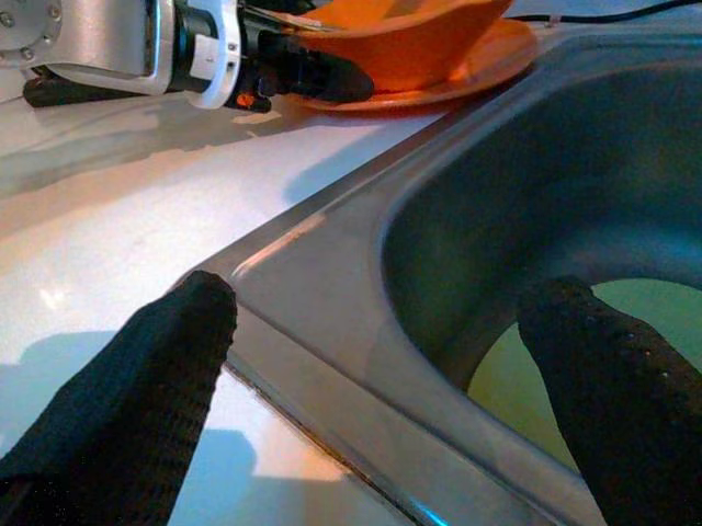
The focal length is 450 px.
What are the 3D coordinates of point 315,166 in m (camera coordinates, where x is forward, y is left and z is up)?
(0.272, 0.024, 0.057)

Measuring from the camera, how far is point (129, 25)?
0.225 m

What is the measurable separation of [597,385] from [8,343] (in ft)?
0.723

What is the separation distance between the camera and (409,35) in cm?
28.9

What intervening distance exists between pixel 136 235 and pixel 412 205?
151 millimetres

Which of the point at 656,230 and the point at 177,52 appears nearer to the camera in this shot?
the point at 177,52

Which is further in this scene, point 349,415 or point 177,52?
point 177,52

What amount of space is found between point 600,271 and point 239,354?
341 millimetres

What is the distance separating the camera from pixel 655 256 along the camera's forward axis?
0.375 meters

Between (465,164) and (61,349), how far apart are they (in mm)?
228

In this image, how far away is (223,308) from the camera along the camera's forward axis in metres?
0.092

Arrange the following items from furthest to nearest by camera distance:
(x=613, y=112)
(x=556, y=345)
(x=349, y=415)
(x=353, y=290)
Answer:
(x=613, y=112), (x=353, y=290), (x=349, y=415), (x=556, y=345)

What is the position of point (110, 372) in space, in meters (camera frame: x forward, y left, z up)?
(0.065, 0.036, -0.017)

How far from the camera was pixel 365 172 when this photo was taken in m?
0.251

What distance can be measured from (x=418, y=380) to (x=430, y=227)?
0.425 ft

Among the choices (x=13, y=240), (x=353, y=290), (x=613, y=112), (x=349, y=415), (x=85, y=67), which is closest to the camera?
(x=349, y=415)

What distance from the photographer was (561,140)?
331 millimetres

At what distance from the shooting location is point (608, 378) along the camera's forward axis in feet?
0.235

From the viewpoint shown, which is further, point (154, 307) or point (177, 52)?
point (177, 52)

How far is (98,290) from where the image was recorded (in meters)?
0.205

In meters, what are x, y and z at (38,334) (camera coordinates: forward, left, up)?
(0.187, 0.135, -0.033)

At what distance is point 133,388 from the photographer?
0.202 feet

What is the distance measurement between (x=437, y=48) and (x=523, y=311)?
0.261m
